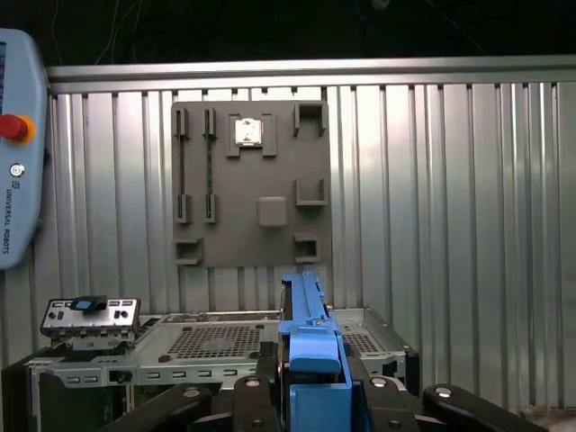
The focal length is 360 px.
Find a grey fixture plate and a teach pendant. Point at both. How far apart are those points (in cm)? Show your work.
Grey fixture plate: at (252, 184), depth: about 46.7 cm
Teach pendant: at (18, 145), depth: about 43.2 cm
Offset across the image: about 28.8 cm
Depth offset = 46.7 - 43.2 = 3.5 cm
Straight-line distance = sqrt(offset across the image^2 + depth offset^2) = sqrt(28.8^2 + 3.5^2) = 29.0 cm
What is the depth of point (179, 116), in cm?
44.7
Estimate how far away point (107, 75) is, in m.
0.47
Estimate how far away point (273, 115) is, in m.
0.46
